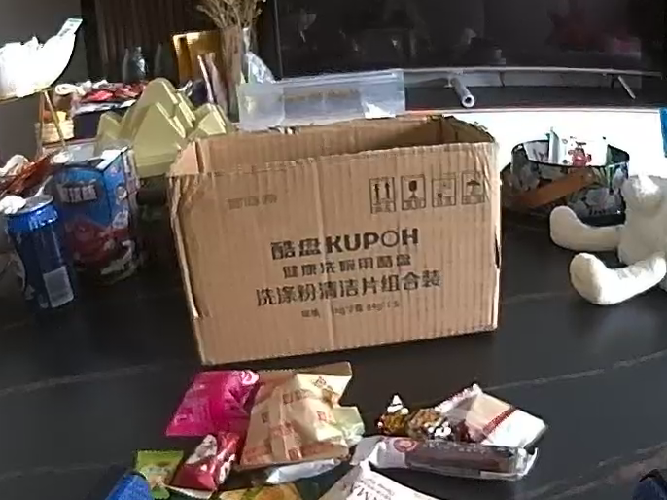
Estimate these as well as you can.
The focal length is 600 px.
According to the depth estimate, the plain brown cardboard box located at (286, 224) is 404 millimeters from the camera.
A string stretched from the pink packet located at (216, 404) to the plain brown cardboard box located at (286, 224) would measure 130 millimeters.
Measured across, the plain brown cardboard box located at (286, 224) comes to 230 millimeters.
